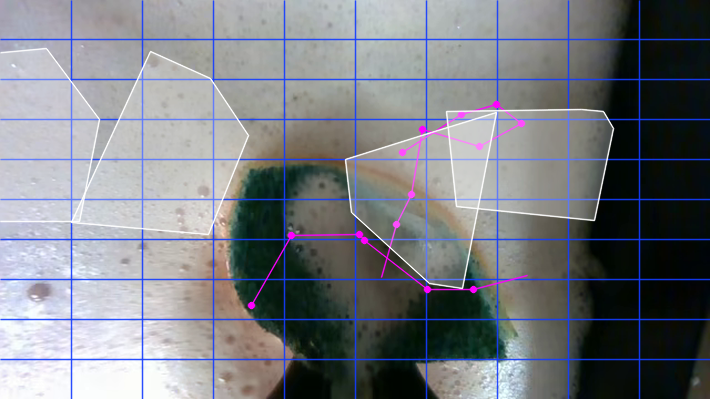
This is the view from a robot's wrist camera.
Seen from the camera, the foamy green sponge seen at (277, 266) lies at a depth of 8.1 cm.
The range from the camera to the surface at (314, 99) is 8.2 cm.
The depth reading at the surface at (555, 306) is 10.1 cm.
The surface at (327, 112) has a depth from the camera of 8.4 cm.
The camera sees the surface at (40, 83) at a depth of 7.8 cm.
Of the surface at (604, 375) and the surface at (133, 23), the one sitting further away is the surface at (604, 375).
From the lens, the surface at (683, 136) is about 9.3 cm away.
